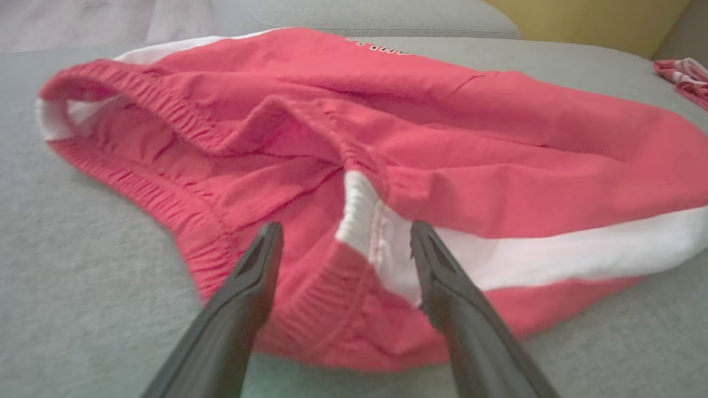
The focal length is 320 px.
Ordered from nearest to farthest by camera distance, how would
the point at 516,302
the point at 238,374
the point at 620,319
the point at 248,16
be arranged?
1. the point at 238,374
2. the point at 516,302
3. the point at 620,319
4. the point at 248,16

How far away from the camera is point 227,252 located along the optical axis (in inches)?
4.54

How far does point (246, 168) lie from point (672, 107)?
15.69 inches

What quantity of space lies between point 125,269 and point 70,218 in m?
0.039

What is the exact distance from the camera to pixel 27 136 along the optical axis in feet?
0.517

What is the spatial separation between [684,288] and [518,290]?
0.107 meters

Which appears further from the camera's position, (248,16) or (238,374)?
(248,16)

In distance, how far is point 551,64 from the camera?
340 millimetres

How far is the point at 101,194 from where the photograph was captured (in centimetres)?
13.6

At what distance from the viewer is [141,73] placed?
138 millimetres

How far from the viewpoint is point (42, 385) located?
0.087m

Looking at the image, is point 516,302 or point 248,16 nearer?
point 516,302

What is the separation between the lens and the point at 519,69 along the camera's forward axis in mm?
305

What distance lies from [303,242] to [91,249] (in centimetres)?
8.1

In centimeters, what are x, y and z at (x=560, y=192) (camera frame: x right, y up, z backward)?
(9.9, 0.3, -15.5)

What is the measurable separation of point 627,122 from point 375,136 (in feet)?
0.501

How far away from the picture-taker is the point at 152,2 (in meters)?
1.489

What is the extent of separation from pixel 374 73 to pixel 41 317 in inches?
7.02

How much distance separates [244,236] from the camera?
0.123 meters

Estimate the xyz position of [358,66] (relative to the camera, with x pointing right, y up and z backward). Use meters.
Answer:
(0.003, 0.084, -0.204)

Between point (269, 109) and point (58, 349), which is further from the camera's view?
point (269, 109)

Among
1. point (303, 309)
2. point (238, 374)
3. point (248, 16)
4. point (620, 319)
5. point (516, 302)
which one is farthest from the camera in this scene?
point (248, 16)

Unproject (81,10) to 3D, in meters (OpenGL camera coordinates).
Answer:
(-1.177, 0.818, -1.318)
